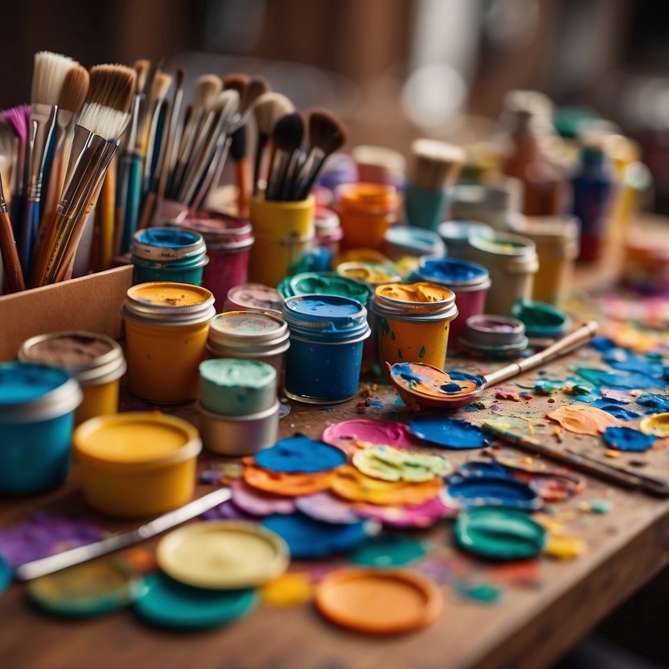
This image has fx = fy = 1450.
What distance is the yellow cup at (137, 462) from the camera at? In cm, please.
About 56.8 cm.
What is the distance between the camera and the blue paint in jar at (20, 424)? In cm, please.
About 57.6 cm from the camera.
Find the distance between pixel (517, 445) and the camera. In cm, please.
65.6 cm, roughly.
